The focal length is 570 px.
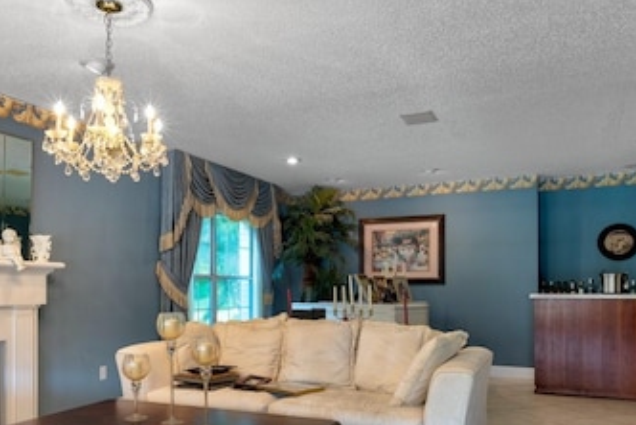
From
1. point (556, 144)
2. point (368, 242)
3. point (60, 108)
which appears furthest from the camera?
point (368, 242)

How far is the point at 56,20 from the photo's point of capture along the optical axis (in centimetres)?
267

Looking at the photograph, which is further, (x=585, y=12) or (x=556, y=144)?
(x=556, y=144)

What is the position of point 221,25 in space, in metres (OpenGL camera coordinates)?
(-0.47, 0.89, -2.79)

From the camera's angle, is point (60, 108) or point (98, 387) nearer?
point (60, 108)

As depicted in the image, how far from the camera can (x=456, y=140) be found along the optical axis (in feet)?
16.8

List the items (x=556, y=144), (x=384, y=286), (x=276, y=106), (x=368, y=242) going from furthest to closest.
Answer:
1. (x=368, y=242)
2. (x=384, y=286)
3. (x=556, y=144)
4. (x=276, y=106)

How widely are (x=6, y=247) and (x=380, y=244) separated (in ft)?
15.7

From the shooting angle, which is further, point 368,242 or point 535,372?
point 368,242

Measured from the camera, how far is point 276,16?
2.72 metres

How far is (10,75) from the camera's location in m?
3.36

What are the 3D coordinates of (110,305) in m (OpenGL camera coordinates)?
(-1.68, -0.75, -4.47)

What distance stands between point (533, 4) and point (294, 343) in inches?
91.8

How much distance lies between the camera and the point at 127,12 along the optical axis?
2587mm

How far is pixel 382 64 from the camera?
334 centimetres

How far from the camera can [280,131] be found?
4.67 metres

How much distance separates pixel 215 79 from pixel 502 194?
4420 millimetres

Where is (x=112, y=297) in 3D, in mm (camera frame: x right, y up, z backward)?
(-1674, -695, -4499)

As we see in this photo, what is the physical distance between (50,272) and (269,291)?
10.8 ft

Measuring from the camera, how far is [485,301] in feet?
22.6

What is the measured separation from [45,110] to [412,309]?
13.9 ft

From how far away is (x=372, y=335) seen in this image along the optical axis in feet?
11.9

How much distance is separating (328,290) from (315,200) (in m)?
1.17
